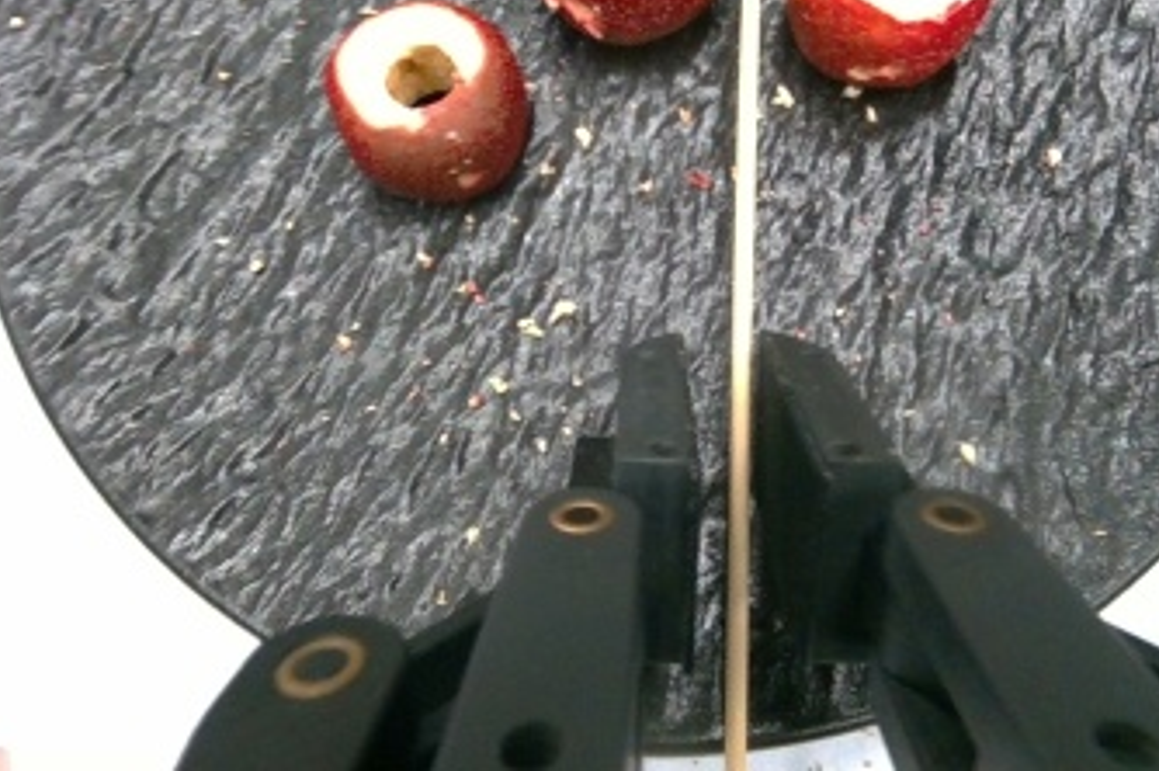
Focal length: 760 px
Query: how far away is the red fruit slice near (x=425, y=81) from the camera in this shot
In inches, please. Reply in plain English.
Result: 4.5 in.
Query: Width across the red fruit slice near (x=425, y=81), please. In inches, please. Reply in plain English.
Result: Maybe 1.1 in.
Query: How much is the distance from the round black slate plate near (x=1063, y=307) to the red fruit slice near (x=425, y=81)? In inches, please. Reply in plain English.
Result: My estimate is 4.1 in.
